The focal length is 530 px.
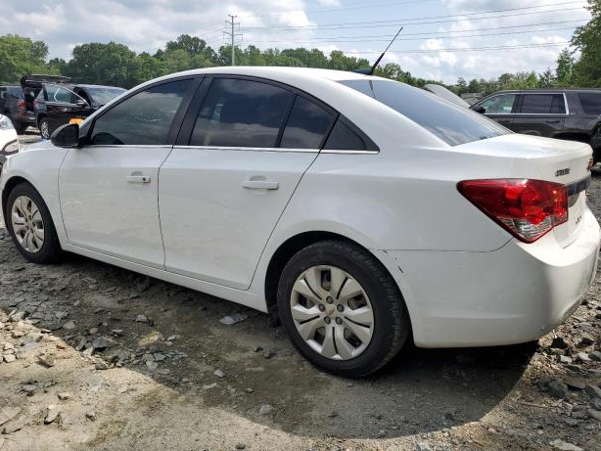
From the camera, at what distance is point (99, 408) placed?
8.32ft

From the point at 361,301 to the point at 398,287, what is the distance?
0.75 ft

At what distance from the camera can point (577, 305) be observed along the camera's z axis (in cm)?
258

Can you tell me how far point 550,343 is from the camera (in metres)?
3.09

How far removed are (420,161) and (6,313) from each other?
9.43 feet

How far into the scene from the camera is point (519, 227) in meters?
2.24

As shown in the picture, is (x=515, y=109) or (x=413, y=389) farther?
(x=515, y=109)

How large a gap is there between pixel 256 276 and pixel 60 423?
1.18 metres

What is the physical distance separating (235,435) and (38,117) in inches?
579

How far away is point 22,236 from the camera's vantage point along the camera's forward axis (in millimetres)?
4458

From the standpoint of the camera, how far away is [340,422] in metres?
2.43

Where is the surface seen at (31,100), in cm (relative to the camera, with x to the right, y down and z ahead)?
(-808, -377, 1598)

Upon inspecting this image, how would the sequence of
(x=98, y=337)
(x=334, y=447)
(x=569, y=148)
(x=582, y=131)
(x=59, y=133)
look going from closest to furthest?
1. (x=334, y=447)
2. (x=569, y=148)
3. (x=98, y=337)
4. (x=59, y=133)
5. (x=582, y=131)

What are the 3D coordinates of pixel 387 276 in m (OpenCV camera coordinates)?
(0.40, 0.24, 2.48)

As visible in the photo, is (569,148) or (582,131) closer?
(569,148)

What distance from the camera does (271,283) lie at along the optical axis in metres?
2.96

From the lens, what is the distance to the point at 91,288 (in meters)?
3.97

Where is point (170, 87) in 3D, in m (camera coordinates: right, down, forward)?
(-0.86, -0.91, 3.50)

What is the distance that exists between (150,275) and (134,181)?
2.08 ft

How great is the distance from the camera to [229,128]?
313cm

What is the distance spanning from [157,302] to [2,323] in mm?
962

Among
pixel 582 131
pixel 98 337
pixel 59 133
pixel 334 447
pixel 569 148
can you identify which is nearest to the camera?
pixel 334 447

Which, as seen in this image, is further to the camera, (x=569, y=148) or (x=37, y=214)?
(x=37, y=214)
